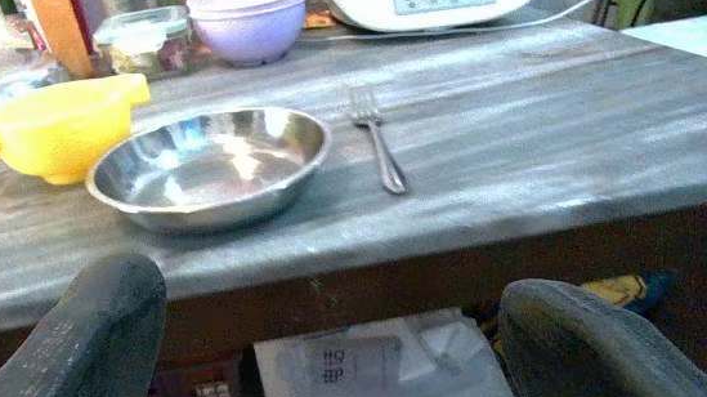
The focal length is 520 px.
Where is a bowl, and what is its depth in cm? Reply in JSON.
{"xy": [215, 172], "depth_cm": 37.4}
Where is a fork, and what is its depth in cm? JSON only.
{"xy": [365, 114], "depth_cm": 44.3}
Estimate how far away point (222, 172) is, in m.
0.373
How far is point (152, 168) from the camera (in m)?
0.367
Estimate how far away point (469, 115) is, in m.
0.417
